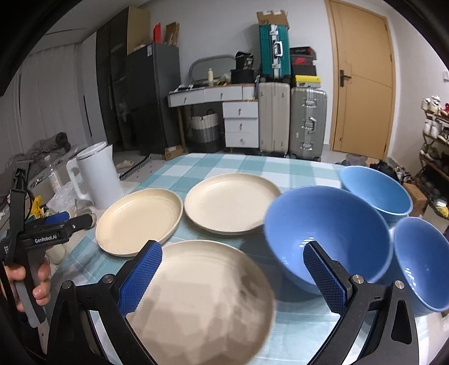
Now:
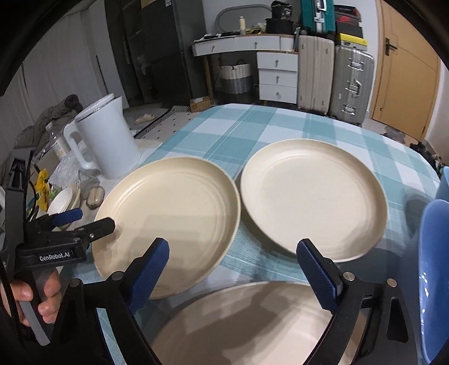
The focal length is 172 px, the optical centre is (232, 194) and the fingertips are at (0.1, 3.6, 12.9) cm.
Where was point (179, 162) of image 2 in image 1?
[153, 191]
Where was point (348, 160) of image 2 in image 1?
[262, 182]
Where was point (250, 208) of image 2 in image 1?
[191, 216]
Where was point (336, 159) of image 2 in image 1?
[253, 183]
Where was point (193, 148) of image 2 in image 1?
[162, 185]
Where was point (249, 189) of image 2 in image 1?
[191, 205]
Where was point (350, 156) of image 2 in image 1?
[263, 179]
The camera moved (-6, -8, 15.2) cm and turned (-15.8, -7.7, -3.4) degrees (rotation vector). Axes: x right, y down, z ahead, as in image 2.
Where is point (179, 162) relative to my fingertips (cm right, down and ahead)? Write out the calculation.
Same point in image 1: (153, 191)
Lens distortion: too large to triangulate
Estimated depth: about 26.2 cm
Right of the camera: about -8.5 cm
Down from the camera: about -5.2 cm
From the fingertips = (right, down, depth) - fingertips = (-8.5, -5.2, 26.2) - (0.1, 3.6, 12.9) = (-8.6, -8.8, 13.3) cm
Between the fingers? no
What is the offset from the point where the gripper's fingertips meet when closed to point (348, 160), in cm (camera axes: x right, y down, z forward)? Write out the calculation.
Same point in image 1: (262, 182)
Lens distortion: too large to triangulate
Estimated depth: about 23.3 cm
Right of the camera: about 19.0 cm
Down from the camera: about -5.7 cm
From the fingertips = (right, down, depth) - fingertips = (19.0, -5.7, 23.3) - (0.1, 3.6, 12.9) = (18.9, -9.3, 10.4) cm
Between the fingers? no
